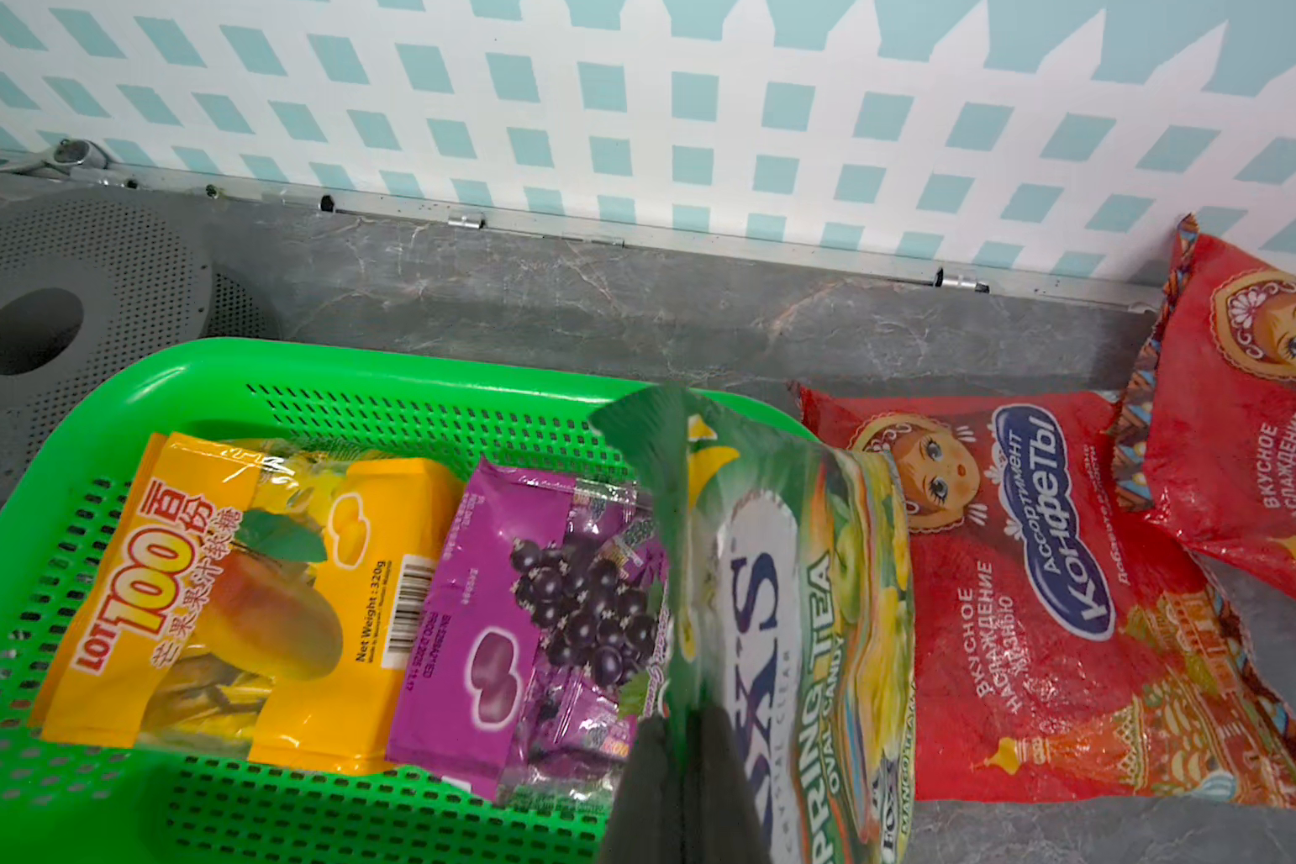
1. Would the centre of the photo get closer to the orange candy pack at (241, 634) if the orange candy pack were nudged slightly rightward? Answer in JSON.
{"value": "yes"}
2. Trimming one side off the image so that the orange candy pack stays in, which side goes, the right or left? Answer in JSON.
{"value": "right"}
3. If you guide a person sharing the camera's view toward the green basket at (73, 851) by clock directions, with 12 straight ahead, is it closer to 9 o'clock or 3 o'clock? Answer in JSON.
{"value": "9 o'clock"}
